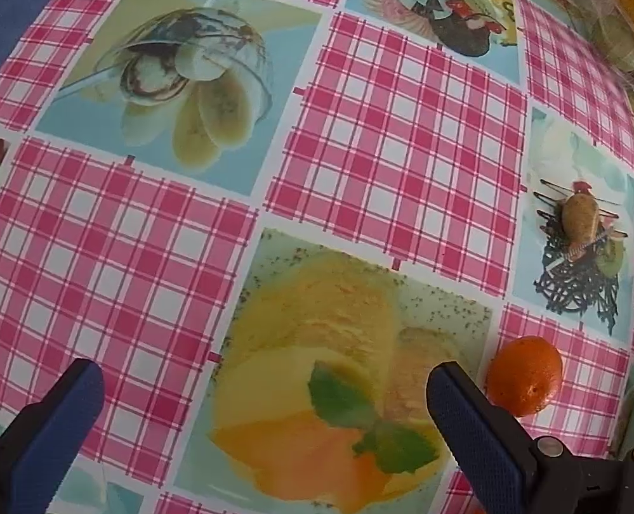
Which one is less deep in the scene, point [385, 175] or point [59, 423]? point [59, 423]
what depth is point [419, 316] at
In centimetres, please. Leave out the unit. 16.3
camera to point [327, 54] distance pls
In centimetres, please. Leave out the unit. 17.7
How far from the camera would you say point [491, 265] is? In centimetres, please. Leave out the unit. 17.5
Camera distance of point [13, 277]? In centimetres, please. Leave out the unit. 13.1
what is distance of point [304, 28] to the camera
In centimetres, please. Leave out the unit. 17.8
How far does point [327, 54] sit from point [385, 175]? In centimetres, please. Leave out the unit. 7.0
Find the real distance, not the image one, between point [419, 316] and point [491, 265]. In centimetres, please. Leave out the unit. 4.7
